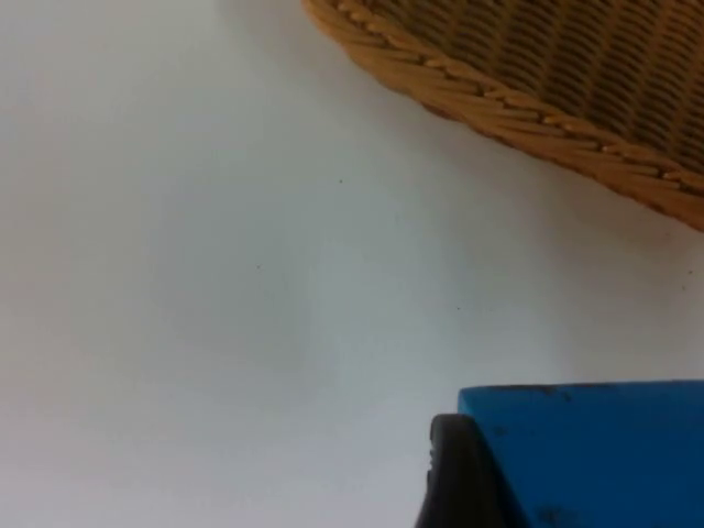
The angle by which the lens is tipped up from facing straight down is 15 degrees.
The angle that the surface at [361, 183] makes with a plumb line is 90 degrees.
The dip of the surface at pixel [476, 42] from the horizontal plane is 1 degree.
